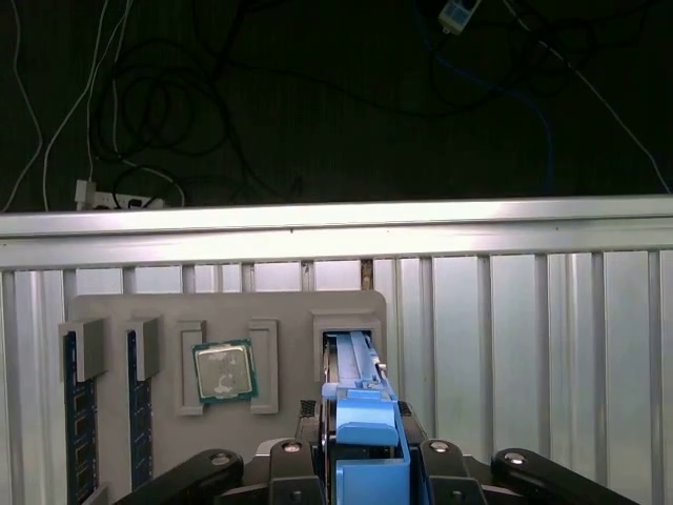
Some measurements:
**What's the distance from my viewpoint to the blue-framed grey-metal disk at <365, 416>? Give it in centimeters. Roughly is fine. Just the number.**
12

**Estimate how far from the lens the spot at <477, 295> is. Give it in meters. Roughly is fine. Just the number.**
0.28

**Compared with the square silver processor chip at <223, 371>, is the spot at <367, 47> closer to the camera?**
No.

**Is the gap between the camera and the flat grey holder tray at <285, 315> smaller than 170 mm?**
No.

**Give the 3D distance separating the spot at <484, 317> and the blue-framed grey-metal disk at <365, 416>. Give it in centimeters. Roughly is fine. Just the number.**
18

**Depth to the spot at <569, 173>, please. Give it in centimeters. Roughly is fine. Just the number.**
112

